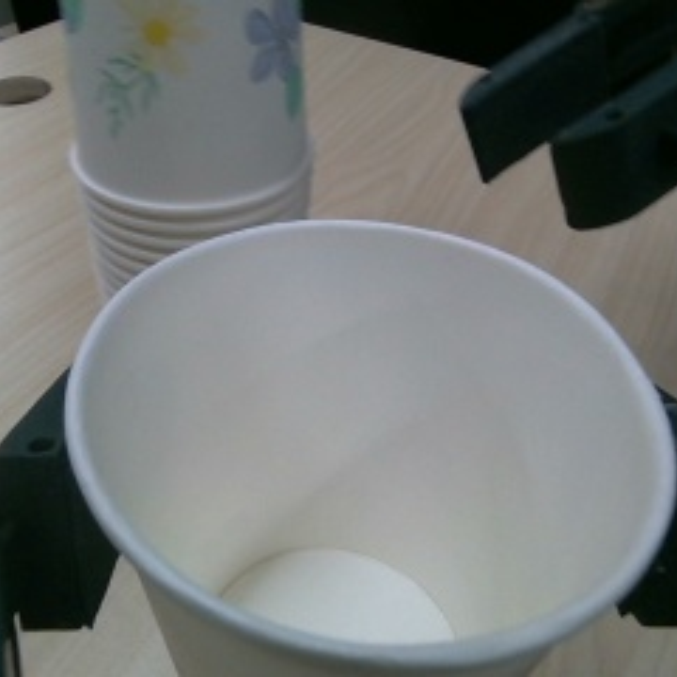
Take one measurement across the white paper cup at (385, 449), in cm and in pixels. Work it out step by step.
Actual span ≈ 6.2 cm
Opposite edges: (71, 449), (669, 449)
Span in pixels = 669 - 71 = 598 px
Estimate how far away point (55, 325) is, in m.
0.27
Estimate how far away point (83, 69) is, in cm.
14.9
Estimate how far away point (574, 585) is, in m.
0.07
